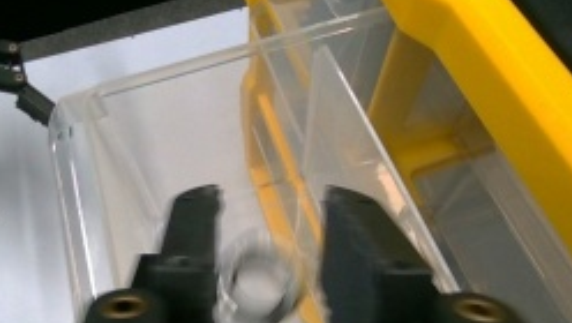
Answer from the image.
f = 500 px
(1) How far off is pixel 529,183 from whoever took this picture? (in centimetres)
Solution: 11.1 cm.
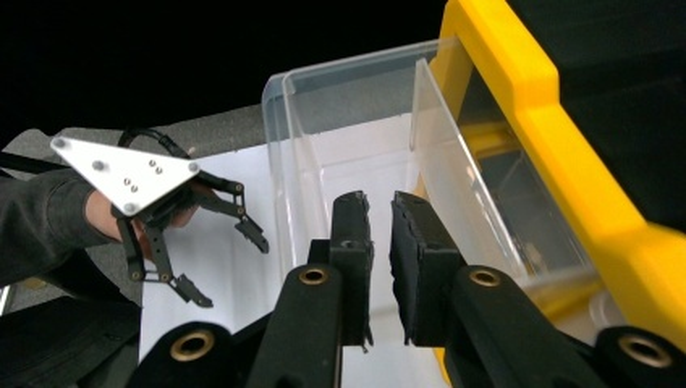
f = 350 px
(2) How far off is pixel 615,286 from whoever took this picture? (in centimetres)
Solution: 10.0 cm.
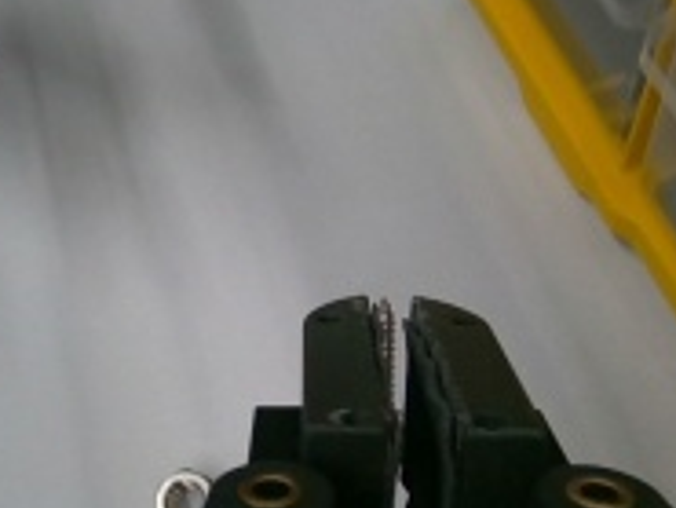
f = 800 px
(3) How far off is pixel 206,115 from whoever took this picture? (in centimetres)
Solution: 37.0 cm.
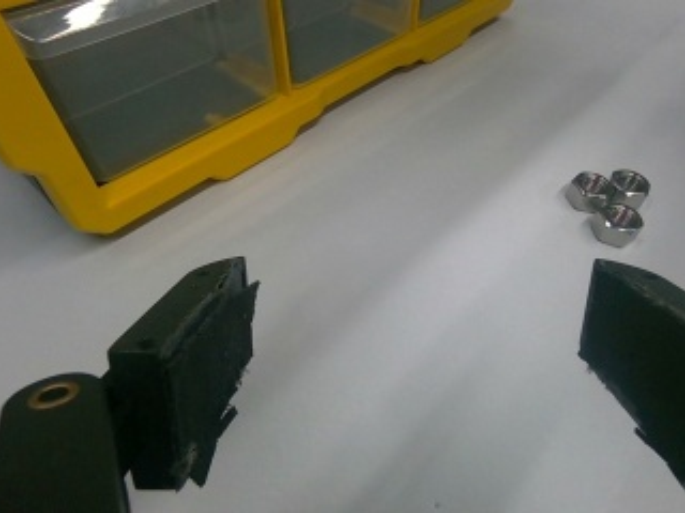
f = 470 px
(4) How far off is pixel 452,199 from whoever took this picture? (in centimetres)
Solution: 25.9 cm.
